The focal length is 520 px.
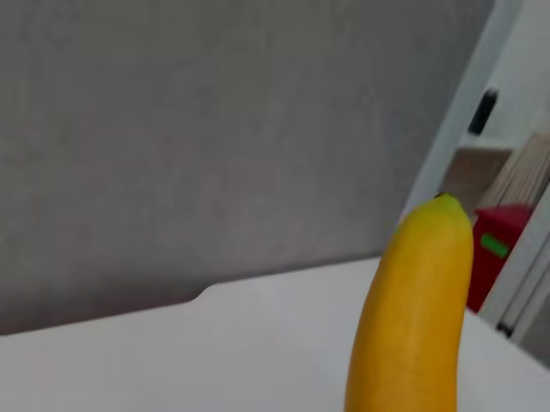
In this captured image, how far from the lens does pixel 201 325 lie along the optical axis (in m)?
0.573

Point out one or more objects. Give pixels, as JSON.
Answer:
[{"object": "red box", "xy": [503, 258]}]

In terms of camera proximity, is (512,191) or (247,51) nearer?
(247,51)

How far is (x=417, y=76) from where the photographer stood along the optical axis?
693 mm

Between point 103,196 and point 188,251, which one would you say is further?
point 188,251

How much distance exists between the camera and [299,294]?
69.9 centimetres

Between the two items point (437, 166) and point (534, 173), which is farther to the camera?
point (534, 173)

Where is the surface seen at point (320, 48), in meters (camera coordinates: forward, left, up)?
(0.563, -0.054, 0.172)

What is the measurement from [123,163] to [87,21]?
5.53 inches

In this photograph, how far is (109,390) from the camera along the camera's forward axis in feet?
1.521

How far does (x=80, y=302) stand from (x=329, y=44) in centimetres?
38.8

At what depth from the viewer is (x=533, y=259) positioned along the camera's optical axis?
40.24 inches

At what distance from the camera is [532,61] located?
77.01 inches

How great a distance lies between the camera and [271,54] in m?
0.529

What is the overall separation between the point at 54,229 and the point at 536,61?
1.988 metres

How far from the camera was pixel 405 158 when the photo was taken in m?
0.779

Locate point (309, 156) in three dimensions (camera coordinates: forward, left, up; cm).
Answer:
(65.2, -5.1, 6.5)

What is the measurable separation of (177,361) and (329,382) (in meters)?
0.167
